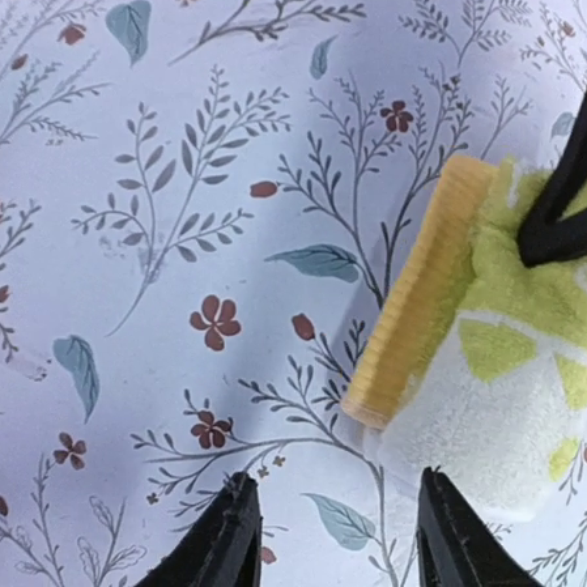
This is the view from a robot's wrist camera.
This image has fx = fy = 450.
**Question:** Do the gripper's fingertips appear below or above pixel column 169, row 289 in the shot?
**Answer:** The gripper's fingertips appear below pixel column 169, row 289 in the shot.

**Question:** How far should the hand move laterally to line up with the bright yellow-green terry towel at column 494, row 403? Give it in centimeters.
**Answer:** I'd say 4.4 centimeters to the right.

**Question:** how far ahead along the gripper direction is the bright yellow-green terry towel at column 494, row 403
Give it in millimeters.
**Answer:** Close to 28 millimeters.

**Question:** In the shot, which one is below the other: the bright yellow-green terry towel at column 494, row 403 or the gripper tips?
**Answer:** In the shot, the gripper tips are below the bright yellow-green terry towel at column 494, row 403.

